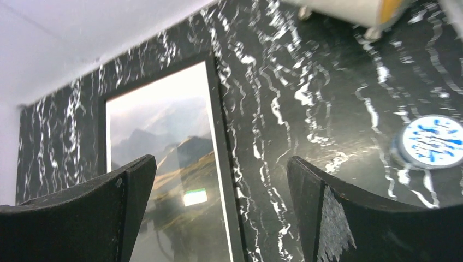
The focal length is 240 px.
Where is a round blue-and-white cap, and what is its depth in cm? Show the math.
Position in the image: (434, 143)
Endpoints: (426, 115), (426, 168)
Apparent span = 168 - 115 = 53 px
True span ≈ 6.5 cm
Distance from the camera = focal length × true span / apparent span = 240 × 6.5 / 53 = 29.4 cm
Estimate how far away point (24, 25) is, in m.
0.530
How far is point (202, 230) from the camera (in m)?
0.444
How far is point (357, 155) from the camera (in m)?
0.368
